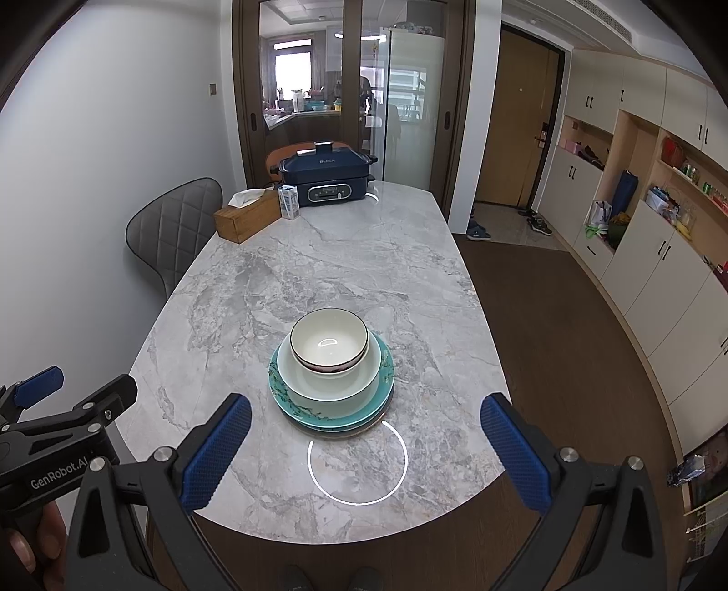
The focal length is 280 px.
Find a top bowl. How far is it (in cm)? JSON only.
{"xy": [330, 339], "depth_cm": 41.2}
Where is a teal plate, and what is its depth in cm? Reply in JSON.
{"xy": [309, 417], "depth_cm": 38.9}
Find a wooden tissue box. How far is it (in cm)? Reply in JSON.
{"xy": [236, 224], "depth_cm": 72.5}
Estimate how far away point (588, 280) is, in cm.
196.6
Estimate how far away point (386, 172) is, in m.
1.994
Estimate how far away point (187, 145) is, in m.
1.070
